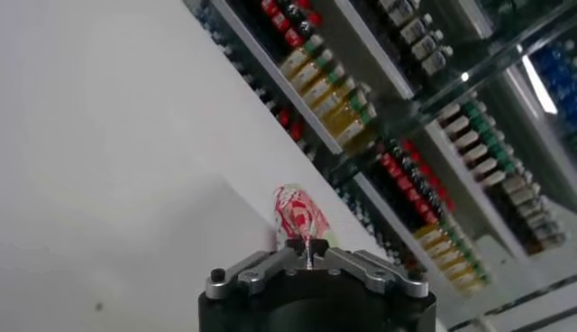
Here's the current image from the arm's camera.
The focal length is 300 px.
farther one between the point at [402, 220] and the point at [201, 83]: the point at [402, 220]
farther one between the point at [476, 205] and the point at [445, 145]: the point at [476, 205]
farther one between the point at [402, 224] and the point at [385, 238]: the point at [385, 238]
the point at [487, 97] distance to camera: 1.41 m
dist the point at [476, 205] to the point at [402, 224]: 0.61 m
